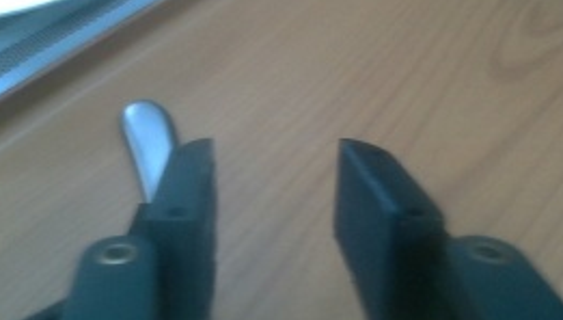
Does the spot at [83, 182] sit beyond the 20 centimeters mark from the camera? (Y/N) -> N
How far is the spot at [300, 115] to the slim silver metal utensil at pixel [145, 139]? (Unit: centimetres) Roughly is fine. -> approx. 6 centimeters
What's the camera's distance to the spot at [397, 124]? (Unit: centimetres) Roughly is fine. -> approx. 19 centimeters
